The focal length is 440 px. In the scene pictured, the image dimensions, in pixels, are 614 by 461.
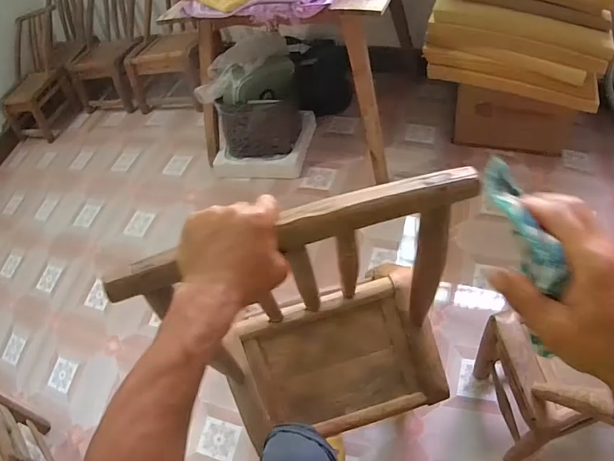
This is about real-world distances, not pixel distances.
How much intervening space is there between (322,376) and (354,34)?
3.063 ft

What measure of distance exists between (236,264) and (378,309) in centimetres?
44.0

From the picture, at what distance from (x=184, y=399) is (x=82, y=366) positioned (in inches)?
42.33

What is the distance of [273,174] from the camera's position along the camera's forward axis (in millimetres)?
1536

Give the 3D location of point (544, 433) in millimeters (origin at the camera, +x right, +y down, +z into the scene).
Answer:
(415, 359, 643)

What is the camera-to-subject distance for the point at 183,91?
2.112 metres

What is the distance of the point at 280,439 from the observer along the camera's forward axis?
1.777ft

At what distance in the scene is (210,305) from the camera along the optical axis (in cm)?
37.1

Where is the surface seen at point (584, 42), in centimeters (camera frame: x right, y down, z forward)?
(73.7, -54.4, 96.6)

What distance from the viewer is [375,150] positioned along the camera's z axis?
1.334 metres

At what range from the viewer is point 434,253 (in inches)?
19.66

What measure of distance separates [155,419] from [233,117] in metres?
1.255

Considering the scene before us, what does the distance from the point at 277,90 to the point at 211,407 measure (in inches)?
39.88

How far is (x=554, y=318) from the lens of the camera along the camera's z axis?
0.256 meters

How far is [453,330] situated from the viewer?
1.098 m

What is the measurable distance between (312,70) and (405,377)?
125.1cm

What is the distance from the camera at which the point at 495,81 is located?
3.775 ft

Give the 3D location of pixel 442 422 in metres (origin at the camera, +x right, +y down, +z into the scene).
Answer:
(0.312, 0.451, 0.940)
